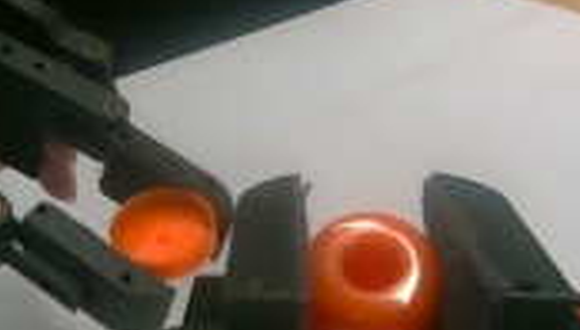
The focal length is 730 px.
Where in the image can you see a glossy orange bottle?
(368, 325)

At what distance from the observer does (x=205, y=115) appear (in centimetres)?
45.6

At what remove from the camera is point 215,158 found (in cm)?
40.9

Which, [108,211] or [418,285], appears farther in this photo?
[108,211]

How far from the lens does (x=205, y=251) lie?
18.2 cm

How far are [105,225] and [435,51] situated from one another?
0.25m

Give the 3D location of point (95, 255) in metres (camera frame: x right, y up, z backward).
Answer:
(-0.045, -0.021, -0.169)

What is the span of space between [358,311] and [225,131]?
35.8 cm

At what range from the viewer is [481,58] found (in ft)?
1.54

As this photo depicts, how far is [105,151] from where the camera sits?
0.20 m

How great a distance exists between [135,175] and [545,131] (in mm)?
255

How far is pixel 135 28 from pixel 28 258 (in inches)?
28.12

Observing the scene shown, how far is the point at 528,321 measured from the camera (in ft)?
0.22

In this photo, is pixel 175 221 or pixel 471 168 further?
pixel 471 168

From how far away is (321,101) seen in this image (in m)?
0.45

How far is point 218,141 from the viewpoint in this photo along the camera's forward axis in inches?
16.76

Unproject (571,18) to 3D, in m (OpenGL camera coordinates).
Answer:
(0.195, 0.101, -0.502)
